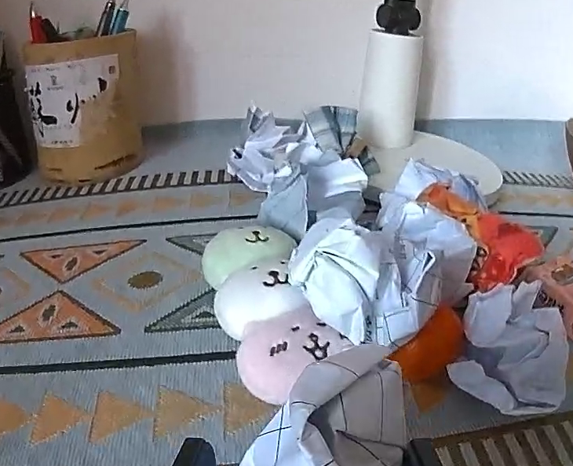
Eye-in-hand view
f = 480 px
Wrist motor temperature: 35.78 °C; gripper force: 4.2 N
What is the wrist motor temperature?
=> The wrist motor temperature is 35.78 °C.
What margin of depth does the point at pixel (398, 61) have over the point at pixel (9, 398) (centimetres)? Return JSON.
=> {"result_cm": 19.3}
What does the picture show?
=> It shows crumpled paper and soft plush faces on a surface covered with a geometric-patterned cloth.
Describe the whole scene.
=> Crumpled pieces of paper are scattered over a patterned cloth, around three pastel plush faces and some orange items. Behind them are a container of pens and a white post on a round base, in front of a pale wall.
Tell me: point (358, 12) or the orange fruit at pixel (428, 343), which is nearer the camera? Return JSON.
=> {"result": "orange fruit at pixel (428, 343)"}
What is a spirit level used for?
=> A spirit level is used to check whether a surface is horizontal or vertical.
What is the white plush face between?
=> The white plush face is between the green one and the pink one.
